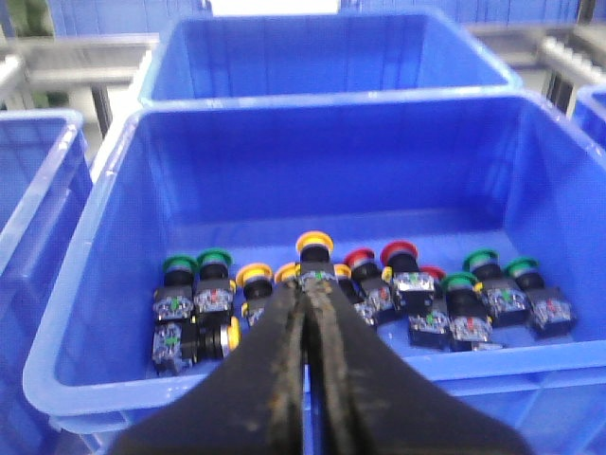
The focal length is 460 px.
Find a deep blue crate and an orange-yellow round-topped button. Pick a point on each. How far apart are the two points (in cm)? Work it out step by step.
Deep blue crate: at (457, 172), depth ≈ 55.6 cm
Orange-yellow round-topped button: at (312, 237), depth ≈ 47.7 cm
Gap across the image ≈ 18.9 cm
Depth gap = 55.6 − 47.7 = 7.9 cm
Total distance = √(gap across the image² + depth gap²) = √(18.9² + 7.9²) = 20.5 cm
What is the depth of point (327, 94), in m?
0.829
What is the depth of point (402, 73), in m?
0.815
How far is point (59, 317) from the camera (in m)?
0.273
